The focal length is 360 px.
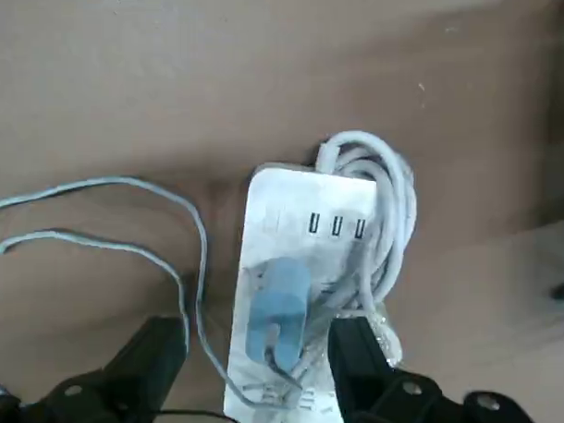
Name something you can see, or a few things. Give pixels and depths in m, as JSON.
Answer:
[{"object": "Apple phone charger", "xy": [277, 304], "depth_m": 0.175}]

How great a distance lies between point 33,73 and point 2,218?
0.267 feet

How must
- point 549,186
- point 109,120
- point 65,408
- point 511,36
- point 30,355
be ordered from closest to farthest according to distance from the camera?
point 65,408 → point 109,120 → point 30,355 → point 511,36 → point 549,186

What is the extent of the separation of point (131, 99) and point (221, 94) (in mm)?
50

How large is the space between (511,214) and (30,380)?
1.215 ft

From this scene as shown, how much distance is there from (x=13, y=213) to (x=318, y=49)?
199 millimetres

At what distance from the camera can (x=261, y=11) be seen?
0.20 meters

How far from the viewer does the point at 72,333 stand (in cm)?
22.5

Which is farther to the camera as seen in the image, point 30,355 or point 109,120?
point 30,355

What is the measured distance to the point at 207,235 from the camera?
0.754ft

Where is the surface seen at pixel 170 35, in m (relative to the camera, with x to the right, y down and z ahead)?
(-0.060, -0.096, 0.194)

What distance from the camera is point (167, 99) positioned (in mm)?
202

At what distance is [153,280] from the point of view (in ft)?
0.75

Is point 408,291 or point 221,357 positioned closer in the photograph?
point 221,357

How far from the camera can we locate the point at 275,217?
20.2cm

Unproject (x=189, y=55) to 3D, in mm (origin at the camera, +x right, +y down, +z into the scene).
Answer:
(-52, -87, 199)

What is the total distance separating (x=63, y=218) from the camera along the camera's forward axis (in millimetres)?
205

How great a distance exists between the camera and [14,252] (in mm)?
203
